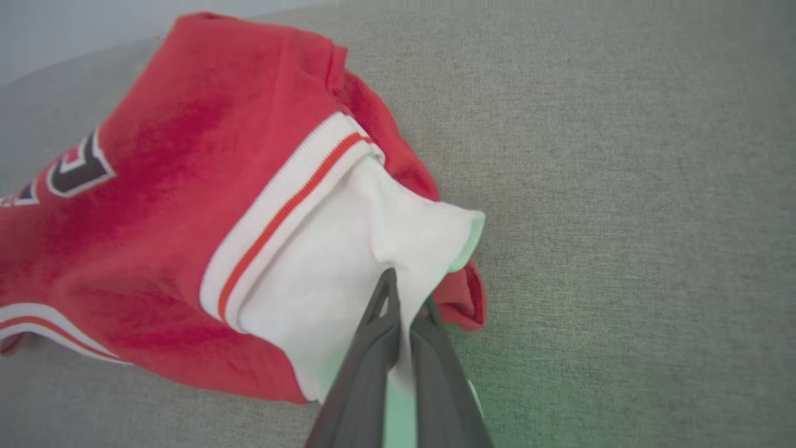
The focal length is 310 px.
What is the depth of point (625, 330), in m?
0.12
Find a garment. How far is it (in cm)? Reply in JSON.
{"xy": [244, 190], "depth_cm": 9.7}
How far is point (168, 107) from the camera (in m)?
0.10
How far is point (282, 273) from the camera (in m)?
0.10
